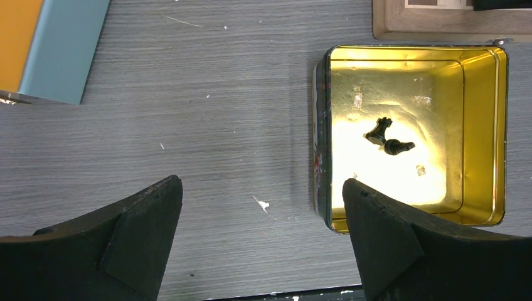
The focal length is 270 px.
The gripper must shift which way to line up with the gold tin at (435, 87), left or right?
Should be right.
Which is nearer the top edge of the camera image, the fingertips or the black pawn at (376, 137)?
The black pawn at (376, 137) is nearer the top of the camera image than the fingertips.
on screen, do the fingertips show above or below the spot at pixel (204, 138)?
In the camera image, the fingertips are below the spot at pixel (204, 138).
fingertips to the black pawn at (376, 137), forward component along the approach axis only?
Around 111 mm to go.
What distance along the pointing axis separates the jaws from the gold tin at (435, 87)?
That'd be 161 mm.
